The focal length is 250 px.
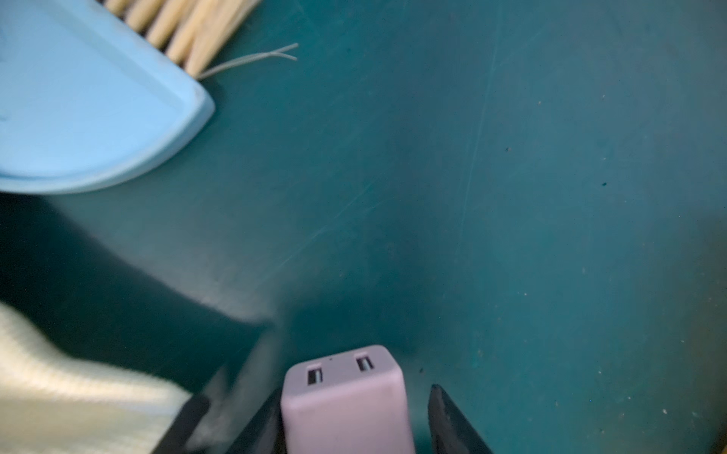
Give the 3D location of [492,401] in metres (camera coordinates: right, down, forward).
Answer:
(0.061, 0.069, 0.116)

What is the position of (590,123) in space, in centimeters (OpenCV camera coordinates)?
(10.5, -4.9, 11.5)

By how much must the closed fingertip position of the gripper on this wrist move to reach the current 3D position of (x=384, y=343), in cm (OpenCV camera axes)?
(1.0, -1.0, 0.9)

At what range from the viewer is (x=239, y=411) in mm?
96

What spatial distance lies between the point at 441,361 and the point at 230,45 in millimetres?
138

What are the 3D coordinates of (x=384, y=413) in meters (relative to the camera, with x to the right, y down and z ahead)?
(0.007, 0.047, 0.074)

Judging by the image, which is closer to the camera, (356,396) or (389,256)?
(356,396)

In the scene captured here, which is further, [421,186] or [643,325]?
[643,325]

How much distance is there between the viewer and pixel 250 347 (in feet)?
0.311

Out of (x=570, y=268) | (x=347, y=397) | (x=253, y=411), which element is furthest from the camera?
(x=570, y=268)

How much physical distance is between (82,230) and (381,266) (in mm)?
101

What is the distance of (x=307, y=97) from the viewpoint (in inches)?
3.61

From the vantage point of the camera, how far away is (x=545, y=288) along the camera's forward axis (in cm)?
11.7

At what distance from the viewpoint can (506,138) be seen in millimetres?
108

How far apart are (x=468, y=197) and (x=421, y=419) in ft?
0.300

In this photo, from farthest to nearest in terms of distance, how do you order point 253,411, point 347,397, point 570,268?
point 570,268
point 253,411
point 347,397

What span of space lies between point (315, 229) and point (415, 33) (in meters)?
0.080

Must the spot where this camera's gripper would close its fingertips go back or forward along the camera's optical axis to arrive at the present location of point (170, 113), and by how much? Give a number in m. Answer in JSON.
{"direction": "back", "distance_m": 0.018}

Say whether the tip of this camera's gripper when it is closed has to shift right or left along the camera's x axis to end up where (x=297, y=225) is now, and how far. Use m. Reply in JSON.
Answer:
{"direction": "left", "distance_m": 0.023}

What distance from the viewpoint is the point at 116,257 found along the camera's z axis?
8.4 cm

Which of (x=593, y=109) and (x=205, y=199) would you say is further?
(x=593, y=109)

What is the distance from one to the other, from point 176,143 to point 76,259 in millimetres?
48

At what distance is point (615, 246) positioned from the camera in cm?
12.3

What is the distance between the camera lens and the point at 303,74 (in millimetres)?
91

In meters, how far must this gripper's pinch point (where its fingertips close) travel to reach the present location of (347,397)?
0.024

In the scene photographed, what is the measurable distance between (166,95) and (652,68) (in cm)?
20.2

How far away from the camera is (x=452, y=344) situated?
0.110m
